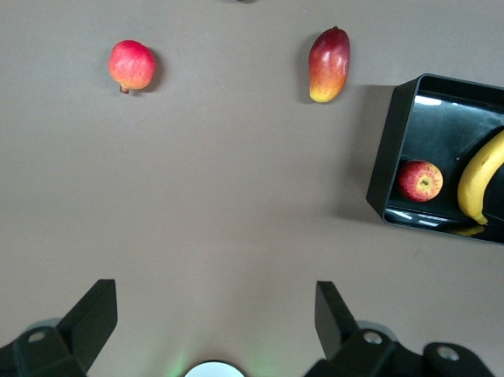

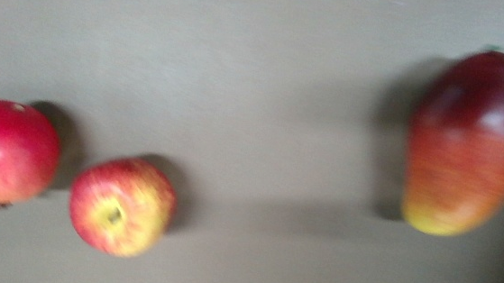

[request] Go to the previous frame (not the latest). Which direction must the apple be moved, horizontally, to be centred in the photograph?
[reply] Left.
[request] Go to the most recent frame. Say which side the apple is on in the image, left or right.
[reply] Left.
